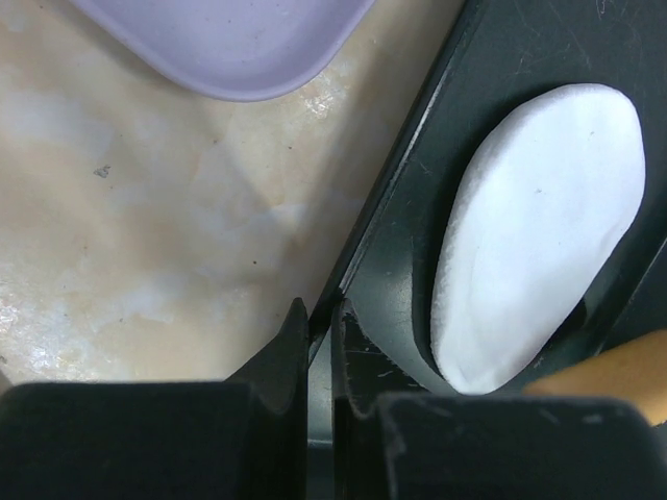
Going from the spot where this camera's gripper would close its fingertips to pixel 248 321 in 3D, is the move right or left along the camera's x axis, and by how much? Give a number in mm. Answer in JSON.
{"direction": "left", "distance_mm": 28}

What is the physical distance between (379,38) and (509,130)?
0.063 m

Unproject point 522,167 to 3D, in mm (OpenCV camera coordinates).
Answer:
(75, -33, 181)

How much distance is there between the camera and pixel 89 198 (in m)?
0.125

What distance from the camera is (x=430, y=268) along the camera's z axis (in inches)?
7.67

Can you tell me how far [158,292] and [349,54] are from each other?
0.098 metres

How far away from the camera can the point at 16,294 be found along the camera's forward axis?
125 mm

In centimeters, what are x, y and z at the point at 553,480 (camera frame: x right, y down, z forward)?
(1.5, 1.6, 3.1)

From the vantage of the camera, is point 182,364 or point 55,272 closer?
point 55,272

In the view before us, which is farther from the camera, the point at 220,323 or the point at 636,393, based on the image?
the point at 636,393

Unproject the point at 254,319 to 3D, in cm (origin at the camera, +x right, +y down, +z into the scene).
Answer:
(-2.9, 2.5, 16.4)

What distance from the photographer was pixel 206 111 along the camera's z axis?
0.131 meters

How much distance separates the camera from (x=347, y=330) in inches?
4.84

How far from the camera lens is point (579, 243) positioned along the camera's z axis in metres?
0.222

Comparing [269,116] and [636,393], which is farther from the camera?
[636,393]

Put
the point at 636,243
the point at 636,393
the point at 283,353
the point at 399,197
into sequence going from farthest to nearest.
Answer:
1. the point at 636,243
2. the point at 636,393
3. the point at 399,197
4. the point at 283,353

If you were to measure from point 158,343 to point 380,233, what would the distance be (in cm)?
9.0

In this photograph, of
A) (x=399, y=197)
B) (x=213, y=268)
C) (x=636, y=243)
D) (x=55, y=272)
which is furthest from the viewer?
(x=636, y=243)

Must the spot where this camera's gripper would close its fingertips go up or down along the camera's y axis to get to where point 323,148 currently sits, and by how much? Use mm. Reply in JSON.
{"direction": "up", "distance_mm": 54}

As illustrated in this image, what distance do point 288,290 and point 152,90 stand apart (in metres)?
0.080

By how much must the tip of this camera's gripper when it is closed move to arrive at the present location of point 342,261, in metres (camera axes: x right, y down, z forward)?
(0.006, -0.015, 0.015)

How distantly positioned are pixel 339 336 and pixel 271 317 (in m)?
0.054

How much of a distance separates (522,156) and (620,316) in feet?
0.544

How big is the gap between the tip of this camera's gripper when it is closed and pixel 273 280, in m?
0.024

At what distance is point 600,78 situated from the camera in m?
0.201

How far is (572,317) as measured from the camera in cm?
26.0

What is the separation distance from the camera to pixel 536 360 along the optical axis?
0.258m
